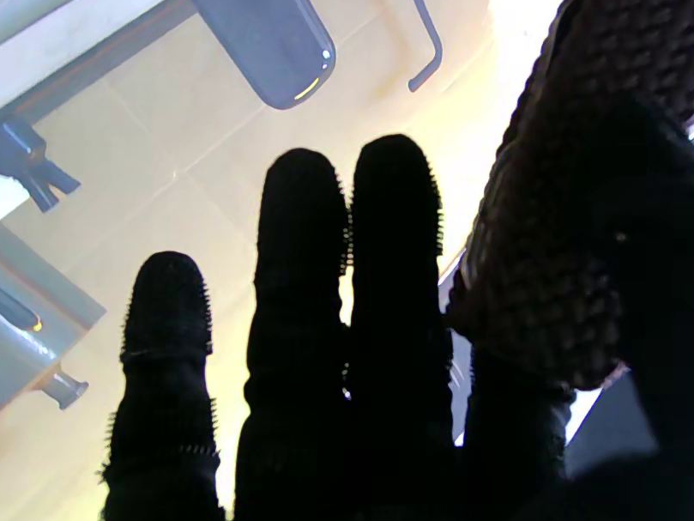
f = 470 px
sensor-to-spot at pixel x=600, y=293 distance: 0.089 metres
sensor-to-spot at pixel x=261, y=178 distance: 0.386 metres
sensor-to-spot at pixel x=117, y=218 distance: 0.335 metres
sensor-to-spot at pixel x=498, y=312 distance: 0.094 metres
